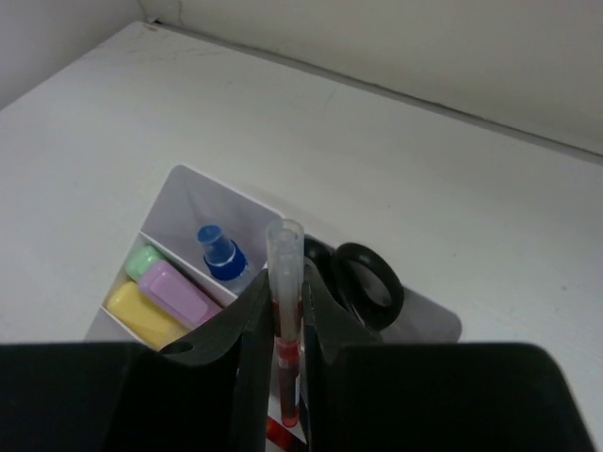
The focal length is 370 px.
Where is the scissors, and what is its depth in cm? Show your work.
Position in the image: (344, 284)
Edges: (323, 244), (397, 318)
Span in pixels = √((397 − 323)² + (318 − 244)²) = 105 px
Actual span ≈ 5.1 cm
Distance = focal length × actual span ÷ span in pixels = 370 × 5.1 ÷ 105 = 18.0 cm
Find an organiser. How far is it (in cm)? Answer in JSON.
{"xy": [191, 201], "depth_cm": 26.0}
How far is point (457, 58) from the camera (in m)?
0.390
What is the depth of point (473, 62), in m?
0.382
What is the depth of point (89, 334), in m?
0.239
